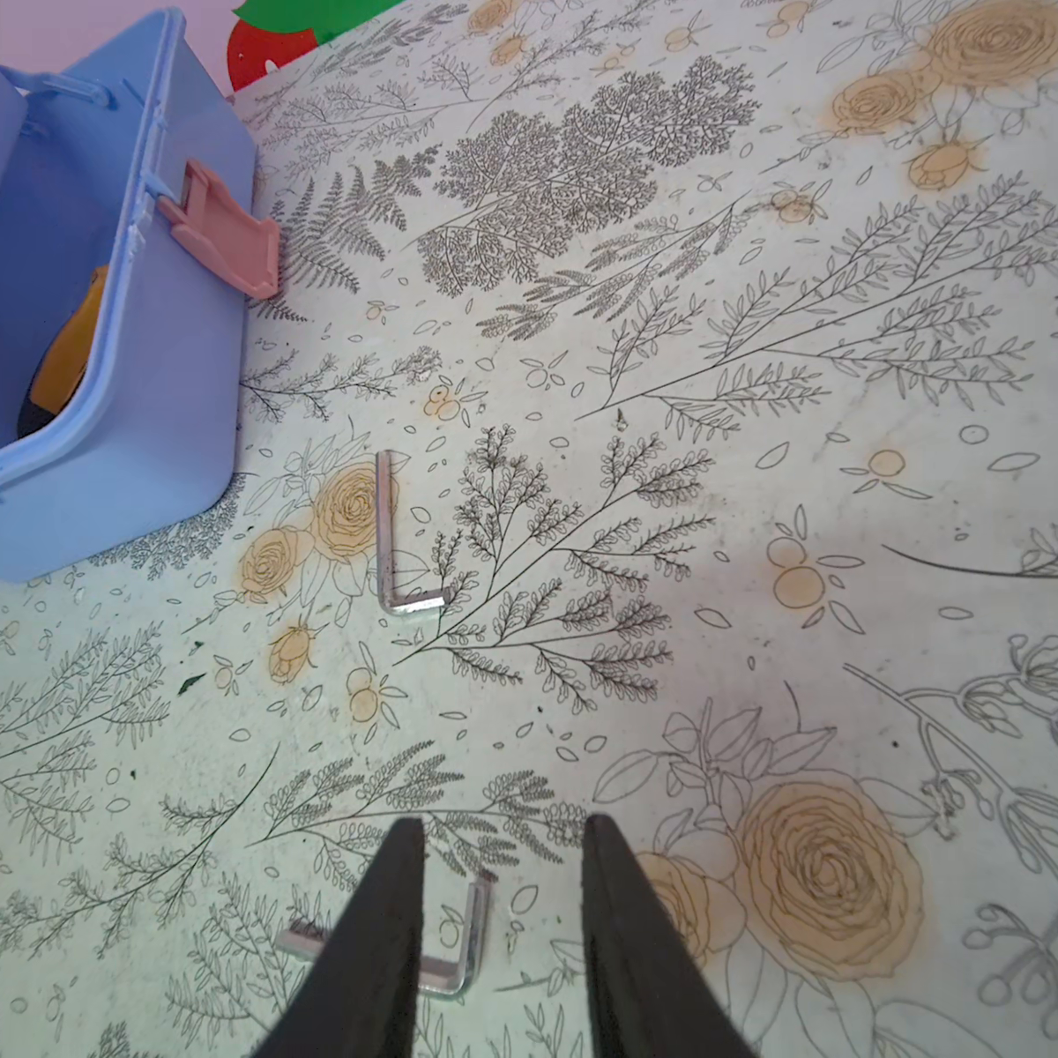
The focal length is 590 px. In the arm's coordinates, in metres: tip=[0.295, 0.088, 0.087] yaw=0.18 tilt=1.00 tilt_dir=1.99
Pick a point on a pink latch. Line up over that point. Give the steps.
Pink latch: at (232, 244)
Where the gripper would land: (596, 851)
Error right in the picture ≈ -0.151 m
Error up in the picture ≈ 0.247 m
Picture right, in the arm's axes = (cos(yaw), sin(yaw)) = (cos(0.18), sin(0.18)) = (0.984, 0.179)
Picture up, in the arm's axes = (-sin(yaw), cos(yaw)) = (-0.179, 0.984)
Move = error right · picture right + error up · picture up = -0.151 · (0.984, 0.179) + 0.247 · (-0.179, 0.984) = (-0.193, 0.216) m
Target = tip + move = (0.295, 0.088) + (-0.193, 0.216) = (0.102, 0.304) m
Length of the move = √((-0.193)² + 0.216²) = 0.290 m
Lined up already (within 0.02 m)? 0.290 ≥ 0.02, so no
